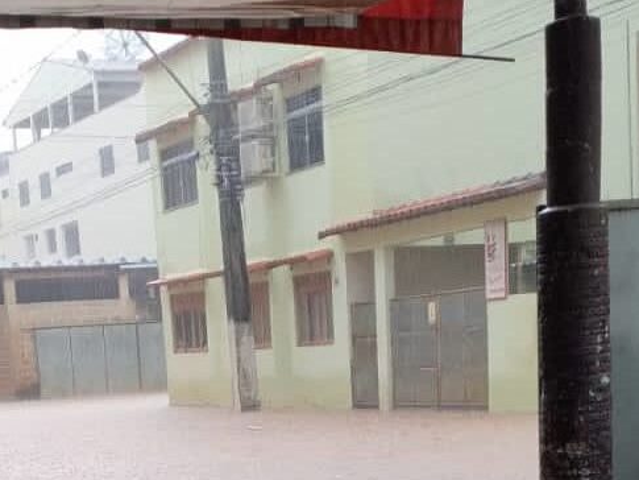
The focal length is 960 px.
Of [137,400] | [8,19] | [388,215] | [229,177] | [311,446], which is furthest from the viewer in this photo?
[137,400]

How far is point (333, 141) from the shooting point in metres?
16.7

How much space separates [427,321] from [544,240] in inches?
457

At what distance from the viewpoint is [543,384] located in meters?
3.51

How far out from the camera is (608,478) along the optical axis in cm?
348

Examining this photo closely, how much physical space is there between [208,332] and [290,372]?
2.93 metres

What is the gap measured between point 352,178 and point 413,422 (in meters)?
4.64

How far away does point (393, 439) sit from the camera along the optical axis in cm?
1229

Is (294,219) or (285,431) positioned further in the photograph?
(294,219)

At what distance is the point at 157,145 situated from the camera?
2068cm

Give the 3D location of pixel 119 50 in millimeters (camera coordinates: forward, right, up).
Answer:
(38055, -8012, 7575)

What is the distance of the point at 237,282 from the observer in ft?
57.6

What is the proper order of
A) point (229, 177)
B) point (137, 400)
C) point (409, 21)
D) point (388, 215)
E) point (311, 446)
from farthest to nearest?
point (137, 400) → point (229, 177) → point (388, 215) → point (311, 446) → point (409, 21)

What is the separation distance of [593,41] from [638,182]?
45.3 feet

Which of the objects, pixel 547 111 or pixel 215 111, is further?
pixel 215 111

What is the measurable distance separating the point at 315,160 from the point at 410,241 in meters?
2.95

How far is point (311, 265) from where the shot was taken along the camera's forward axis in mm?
17248

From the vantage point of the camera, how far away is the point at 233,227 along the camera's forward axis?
17.5 m

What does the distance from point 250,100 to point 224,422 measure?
236 inches

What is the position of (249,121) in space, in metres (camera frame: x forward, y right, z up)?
(17.80, -1.30, 2.18)

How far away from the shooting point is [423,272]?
16.6m

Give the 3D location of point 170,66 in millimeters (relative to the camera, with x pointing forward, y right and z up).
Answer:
(20423, -3185, 3704)
